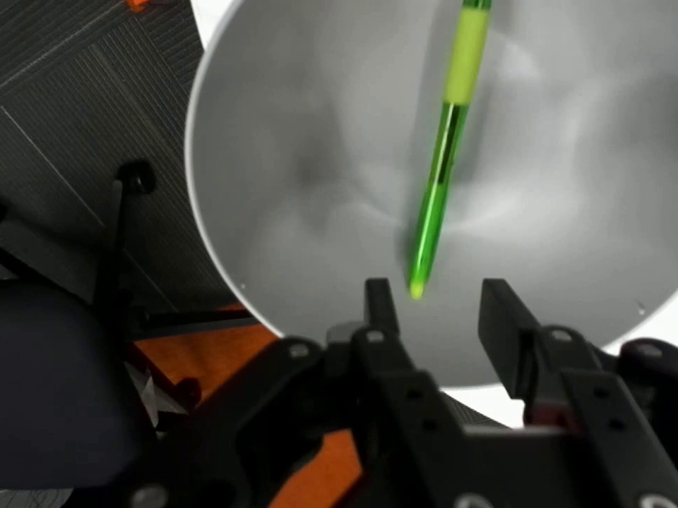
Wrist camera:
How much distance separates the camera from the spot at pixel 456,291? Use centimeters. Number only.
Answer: 23.7
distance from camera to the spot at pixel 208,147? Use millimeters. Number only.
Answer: 157
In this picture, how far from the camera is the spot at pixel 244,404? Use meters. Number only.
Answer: 0.101
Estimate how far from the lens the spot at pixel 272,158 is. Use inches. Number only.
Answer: 7.8
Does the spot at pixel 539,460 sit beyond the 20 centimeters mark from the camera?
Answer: No
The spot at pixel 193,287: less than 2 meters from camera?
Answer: Yes
